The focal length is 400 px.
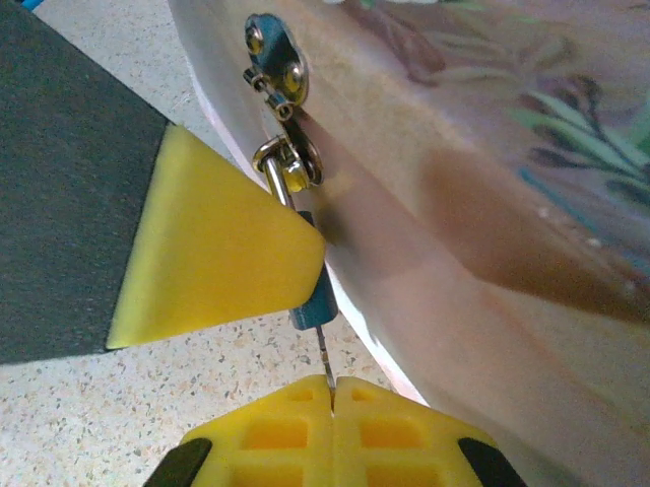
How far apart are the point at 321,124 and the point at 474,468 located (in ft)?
0.22

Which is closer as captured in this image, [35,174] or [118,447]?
[35,174]

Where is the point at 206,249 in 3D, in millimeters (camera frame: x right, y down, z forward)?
(-19, 0, 64)

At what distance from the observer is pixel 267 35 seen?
0.255 ft

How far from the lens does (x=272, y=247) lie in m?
0.07

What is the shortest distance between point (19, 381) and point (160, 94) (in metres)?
0.22

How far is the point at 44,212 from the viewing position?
0.175 ft

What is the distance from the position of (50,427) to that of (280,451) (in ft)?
0.72

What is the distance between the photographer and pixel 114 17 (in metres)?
0.39

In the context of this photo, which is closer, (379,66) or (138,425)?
(379,66)

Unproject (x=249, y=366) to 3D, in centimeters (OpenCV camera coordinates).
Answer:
(-3.7, 5.7, 19.1)

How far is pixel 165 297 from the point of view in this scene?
60 mm

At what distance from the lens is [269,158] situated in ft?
0.30

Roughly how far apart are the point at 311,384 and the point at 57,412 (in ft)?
0.67

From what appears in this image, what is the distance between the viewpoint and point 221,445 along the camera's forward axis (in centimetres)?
6.2

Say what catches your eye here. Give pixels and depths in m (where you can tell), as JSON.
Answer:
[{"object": "thin key", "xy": [325, 357]}, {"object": "padlock", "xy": [315, 299], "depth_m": 0.086}]

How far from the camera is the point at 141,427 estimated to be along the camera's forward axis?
196mm

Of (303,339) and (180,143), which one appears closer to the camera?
(180,143)
